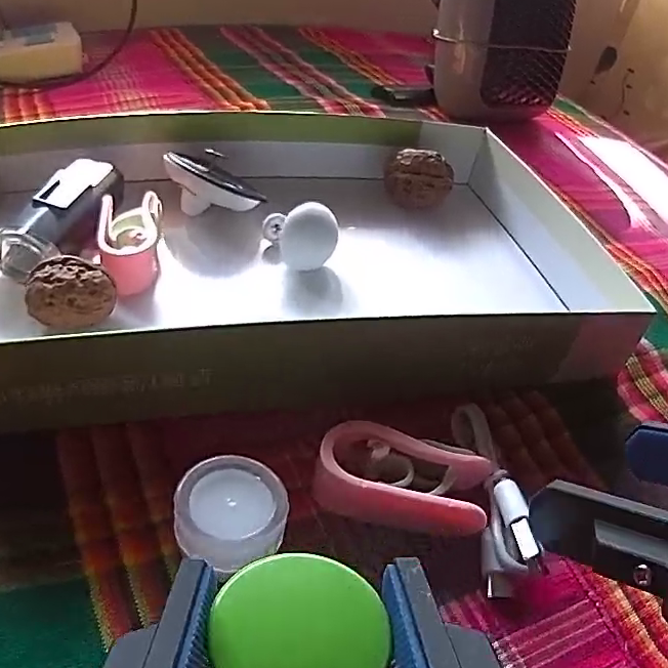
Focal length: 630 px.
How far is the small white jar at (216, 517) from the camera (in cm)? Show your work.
True size: about 2.9 cm
Edges: (175, 537), (283, 485)
Apparent size = sqrt((283 - 175)^2 + (537 - 485)^2) = 120 px
Depth = focal length * true size / apparent size = 630 * 2.9 / 120 = 15.2 cm
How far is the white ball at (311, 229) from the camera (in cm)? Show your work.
True size: about 2.8 cm
Edges: (295, 272), (321, 204)
Apparent size = sqrt((321 - 295)^2 + (272 - 204)^2) = 73 px
Depth = focal length * true size / apparent size = 630 * 2.8 / 73 = 24.2 cm
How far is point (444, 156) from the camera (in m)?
0.298
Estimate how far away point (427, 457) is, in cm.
16.9
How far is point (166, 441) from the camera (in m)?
0.180
